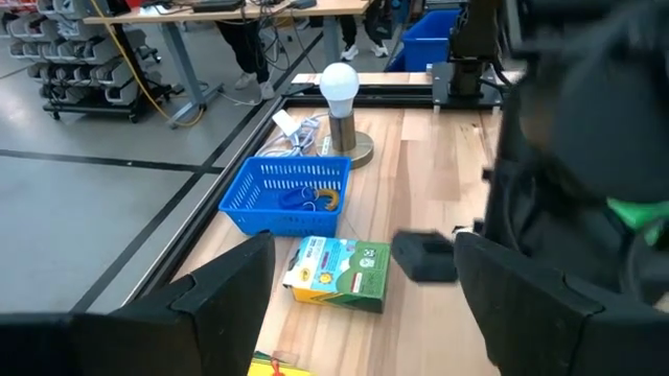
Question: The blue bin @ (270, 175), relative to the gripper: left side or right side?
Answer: left

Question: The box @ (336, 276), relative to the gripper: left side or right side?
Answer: left

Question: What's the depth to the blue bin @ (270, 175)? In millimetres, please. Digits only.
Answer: 503

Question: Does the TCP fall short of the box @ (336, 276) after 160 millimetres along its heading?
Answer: Yes

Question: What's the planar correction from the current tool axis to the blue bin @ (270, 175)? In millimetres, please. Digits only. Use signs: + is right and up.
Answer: [-111, -95]

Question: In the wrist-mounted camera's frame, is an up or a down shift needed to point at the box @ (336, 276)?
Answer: down

